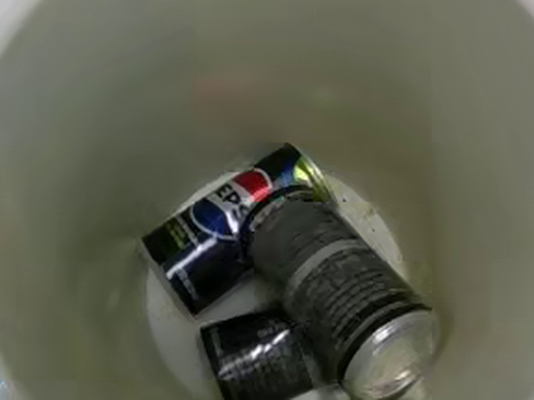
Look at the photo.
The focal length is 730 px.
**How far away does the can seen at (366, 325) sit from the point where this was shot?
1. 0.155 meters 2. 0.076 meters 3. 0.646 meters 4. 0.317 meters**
4. 0.317 meters

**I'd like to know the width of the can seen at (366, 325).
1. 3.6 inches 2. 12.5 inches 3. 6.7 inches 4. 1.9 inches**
4. 1.9 inches

